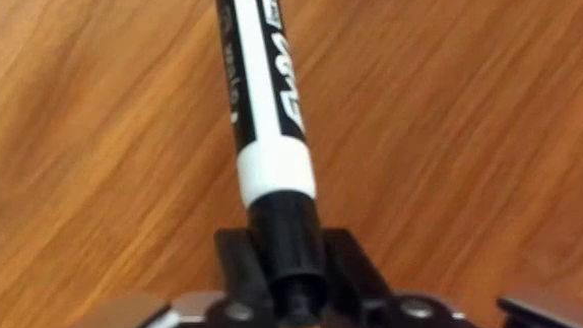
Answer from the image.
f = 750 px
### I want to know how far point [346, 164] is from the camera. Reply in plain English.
Approximately 29.0 centimetres.

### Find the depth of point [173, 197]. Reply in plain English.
27.6 centimetres or so.

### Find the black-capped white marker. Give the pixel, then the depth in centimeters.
[264, 94], 17.4 centimetres

